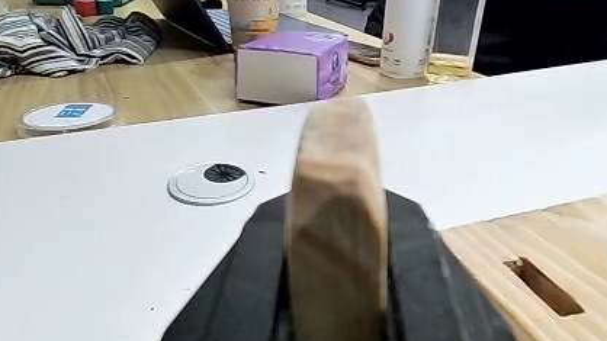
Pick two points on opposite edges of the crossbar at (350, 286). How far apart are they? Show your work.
Actual size: about 1.4 cm
Endpoints: (289, 286), (386, 286)
Size in pixels = 386 - 289 = 97 px
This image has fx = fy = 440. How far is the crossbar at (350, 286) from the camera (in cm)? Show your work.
Distance from the camera = focal length * actual size / size in pixels = 440 * 1.4 / 97 = 6.4 cm
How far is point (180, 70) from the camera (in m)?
0.534
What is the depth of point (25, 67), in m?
0.494
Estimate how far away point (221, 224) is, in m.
0.226
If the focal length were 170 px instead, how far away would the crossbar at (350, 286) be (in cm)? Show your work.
Distance from the camera = focal length * actual size / size in pixels = 170 * 1.4 / 97 = 2.5 cm
